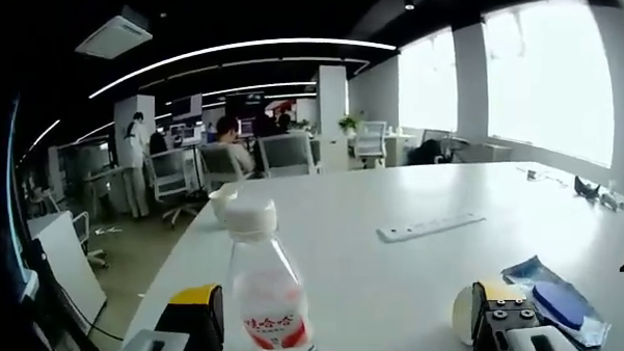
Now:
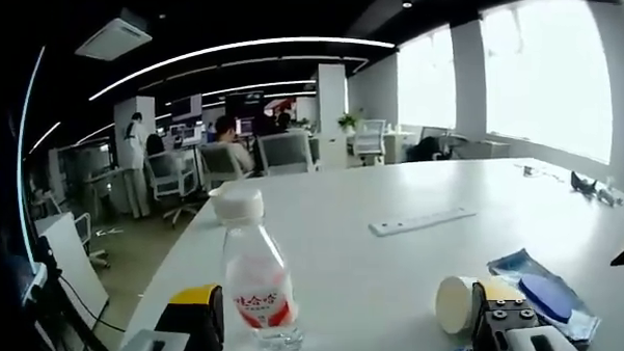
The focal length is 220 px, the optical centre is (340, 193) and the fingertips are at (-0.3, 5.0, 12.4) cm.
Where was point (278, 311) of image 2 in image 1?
[293, 332]
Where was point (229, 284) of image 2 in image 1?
[237, 299]
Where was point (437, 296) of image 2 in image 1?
[454, 307]
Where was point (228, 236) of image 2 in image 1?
[236, 248]
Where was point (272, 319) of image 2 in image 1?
[286, 341]
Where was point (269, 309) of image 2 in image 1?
[283, 331]
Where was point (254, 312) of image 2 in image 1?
[266, 334]
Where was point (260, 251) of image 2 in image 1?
[270, 265]
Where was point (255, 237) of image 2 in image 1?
[267, 251]
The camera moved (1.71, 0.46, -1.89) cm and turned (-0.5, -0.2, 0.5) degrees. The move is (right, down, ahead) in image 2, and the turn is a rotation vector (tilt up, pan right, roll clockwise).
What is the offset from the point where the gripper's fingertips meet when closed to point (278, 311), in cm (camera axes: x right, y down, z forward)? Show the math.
In image 1: (293, 332)
Lens distortion: too large to triangulate
Depth by eye ≈ 15.0 cm
Right of the camera ≈ -4.9 cm
Down from the camera ≈ 9.2 cm
Offset = (right, down, depth) - fingertips = (-4.9, 9.2, 15.0) - (-0.3, 5.0, 12.4) = (-4.6, 4.2, 2.6) cm
Is that point where the fingertips would close? no
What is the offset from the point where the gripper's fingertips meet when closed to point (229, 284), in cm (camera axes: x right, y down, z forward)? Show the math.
In image 1: (237, 299)
Lens distortion: too large to triangulate
Depth by eye ≈ 14.1 cm
Right of the camera ≈ -8.4 cm
Down from the camera ≈ 6.8 cm
Offset = (right, down, depth) - fingertips = (-8.4, 6.8, 14.1) - (-0.3, 5.0, 12.4) = (-8.1, 1.8, 1.7) cm
Is that point where the fingertips would close? no
